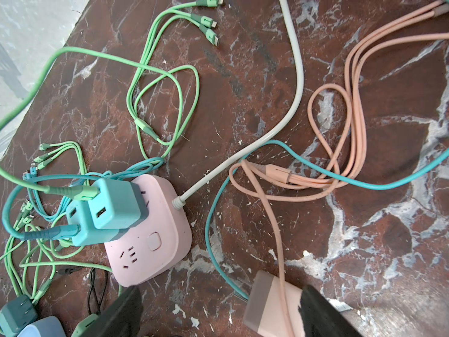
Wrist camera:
Query: How far must I push the gripper forward so the fingertips line up with the pink socket block?
[a] 45 millimeters [b] 21 millimeters [c] 98 millimeters [d] 10 millimeters
Result: [c] 98 millimeters
Query: Is the closest approach of the TCP's axis to the pink socket block within 50 millimeters?
[a] No [b] Yes
Result: [a] No
